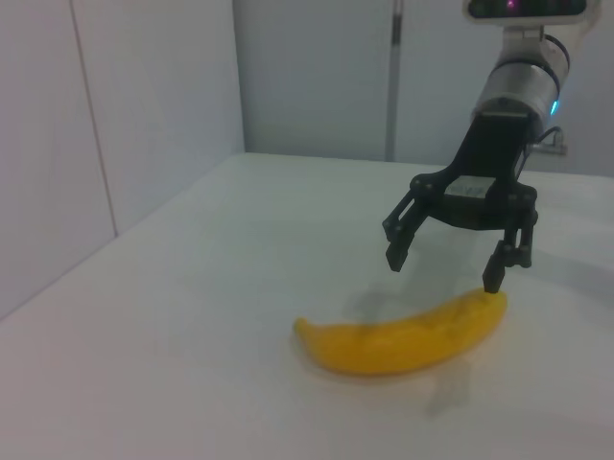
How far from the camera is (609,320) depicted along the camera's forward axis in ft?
1.60

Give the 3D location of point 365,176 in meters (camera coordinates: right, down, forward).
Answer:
(0.091, -0.079, 0.819)

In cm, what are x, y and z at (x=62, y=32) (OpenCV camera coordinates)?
(-22.0, -18.6, 54.7)

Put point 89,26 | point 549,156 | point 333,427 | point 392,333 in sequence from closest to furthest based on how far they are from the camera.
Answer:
1. point 333,427
2. point 392,333
3. point 89,26
4. point 549,156

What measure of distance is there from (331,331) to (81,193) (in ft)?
1.01

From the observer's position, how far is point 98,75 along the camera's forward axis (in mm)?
601

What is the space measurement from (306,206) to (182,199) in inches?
6.53

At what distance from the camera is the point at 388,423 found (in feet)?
1.28

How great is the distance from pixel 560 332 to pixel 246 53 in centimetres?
62.1

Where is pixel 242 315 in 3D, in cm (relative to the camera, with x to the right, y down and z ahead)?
(-5.1, 7.3, 51.4)

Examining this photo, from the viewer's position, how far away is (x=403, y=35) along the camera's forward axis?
0.81 metres

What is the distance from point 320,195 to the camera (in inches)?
30.12

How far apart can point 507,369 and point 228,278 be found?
269 mm

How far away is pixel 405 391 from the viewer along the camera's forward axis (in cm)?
41.8

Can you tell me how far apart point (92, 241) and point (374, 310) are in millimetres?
313

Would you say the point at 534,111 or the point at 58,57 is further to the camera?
the point at 58,57

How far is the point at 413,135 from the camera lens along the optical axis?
86.2cm

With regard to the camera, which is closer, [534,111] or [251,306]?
[534,111]

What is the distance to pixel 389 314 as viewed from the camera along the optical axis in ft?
1.66

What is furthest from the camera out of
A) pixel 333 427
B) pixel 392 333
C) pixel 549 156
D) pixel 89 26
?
pixel 549 156

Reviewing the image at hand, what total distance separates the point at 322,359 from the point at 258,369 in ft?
0.16

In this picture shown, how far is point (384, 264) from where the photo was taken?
58.7 cm

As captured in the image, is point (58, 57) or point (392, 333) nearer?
point (392, 333)
